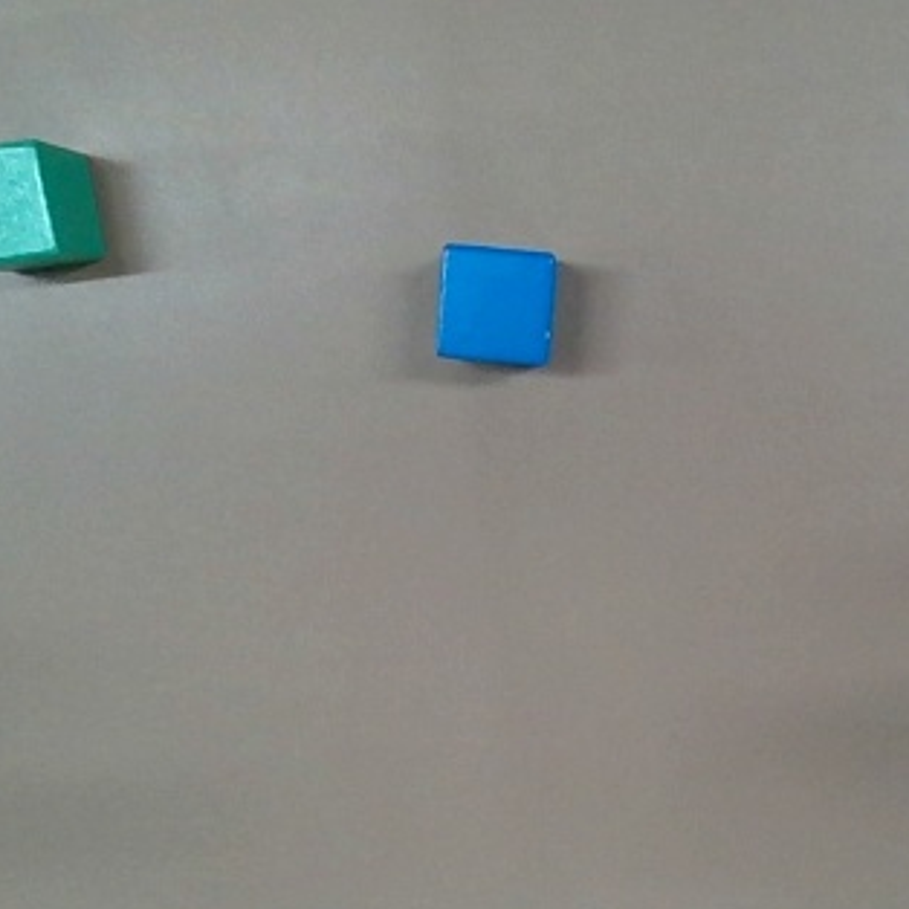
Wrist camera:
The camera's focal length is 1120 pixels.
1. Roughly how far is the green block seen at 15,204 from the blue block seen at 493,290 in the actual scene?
Looks like 215 millimetres.
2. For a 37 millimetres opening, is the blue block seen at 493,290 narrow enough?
nope
